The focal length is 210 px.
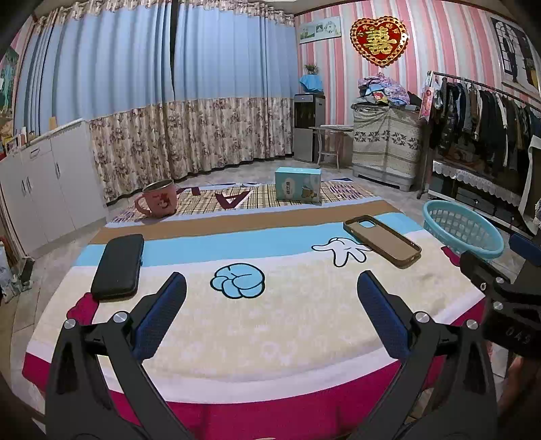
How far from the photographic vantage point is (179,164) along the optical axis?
2.262 meters

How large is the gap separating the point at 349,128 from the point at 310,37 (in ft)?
5.928

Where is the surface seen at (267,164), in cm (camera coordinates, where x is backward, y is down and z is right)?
(-288.0, -70.7, -3.7)

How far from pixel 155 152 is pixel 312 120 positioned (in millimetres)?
2142

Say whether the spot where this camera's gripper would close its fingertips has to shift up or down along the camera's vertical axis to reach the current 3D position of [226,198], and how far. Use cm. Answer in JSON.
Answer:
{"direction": "up", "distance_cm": 7.6}

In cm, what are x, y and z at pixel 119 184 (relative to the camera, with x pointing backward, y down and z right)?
(-186.0, -34.1, -167.6)

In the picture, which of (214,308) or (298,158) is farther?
(298,158)

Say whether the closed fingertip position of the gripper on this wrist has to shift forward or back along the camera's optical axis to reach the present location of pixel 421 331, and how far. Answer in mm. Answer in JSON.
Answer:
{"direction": "back", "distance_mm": 78}

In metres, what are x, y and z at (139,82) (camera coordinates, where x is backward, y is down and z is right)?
(-1.574, -1.427, -1.400)

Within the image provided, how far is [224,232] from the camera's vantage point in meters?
0.375

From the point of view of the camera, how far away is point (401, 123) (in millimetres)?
1672

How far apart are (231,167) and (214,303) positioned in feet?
9.043

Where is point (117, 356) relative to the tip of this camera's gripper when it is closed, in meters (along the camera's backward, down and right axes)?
(0.090, 0.010, -0.048)

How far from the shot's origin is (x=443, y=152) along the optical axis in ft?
4.566

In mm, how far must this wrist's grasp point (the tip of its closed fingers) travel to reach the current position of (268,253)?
190

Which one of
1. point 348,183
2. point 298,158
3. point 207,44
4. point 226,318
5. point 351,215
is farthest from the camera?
point 298,158

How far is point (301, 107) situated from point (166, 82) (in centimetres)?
191.4

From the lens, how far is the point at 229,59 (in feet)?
6.968

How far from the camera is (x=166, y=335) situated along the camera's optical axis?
17.8 cm

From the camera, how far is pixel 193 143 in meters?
2.318

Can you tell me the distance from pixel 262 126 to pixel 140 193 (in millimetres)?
1883

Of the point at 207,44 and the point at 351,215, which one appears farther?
the point at 207,44

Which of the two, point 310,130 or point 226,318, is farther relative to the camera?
point 310,130

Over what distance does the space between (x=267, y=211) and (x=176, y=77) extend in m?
2.337

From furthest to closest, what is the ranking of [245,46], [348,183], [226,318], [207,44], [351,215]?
[245,46] > [207,44] > [348,183] > [351,215] > [226,318]

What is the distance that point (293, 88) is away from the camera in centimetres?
287.3

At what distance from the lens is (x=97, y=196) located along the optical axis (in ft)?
4.333
